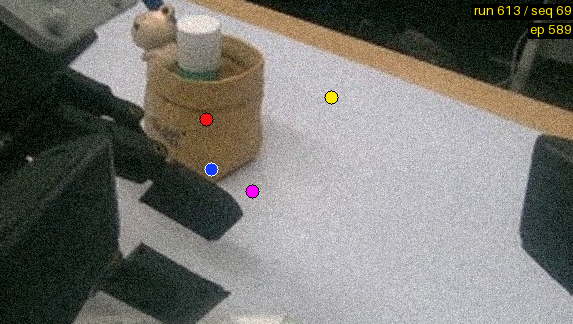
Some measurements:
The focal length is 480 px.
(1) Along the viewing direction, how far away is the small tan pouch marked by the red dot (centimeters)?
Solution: approximately 28.6 cm
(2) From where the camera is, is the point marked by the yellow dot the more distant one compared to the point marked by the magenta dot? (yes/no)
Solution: yes
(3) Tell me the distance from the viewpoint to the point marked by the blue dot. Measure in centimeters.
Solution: approximately 30.9 cm
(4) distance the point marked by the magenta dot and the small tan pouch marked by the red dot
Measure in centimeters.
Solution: approximately 6.0 cm
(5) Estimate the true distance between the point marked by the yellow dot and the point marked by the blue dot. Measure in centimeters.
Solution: approximately 15.8 cm
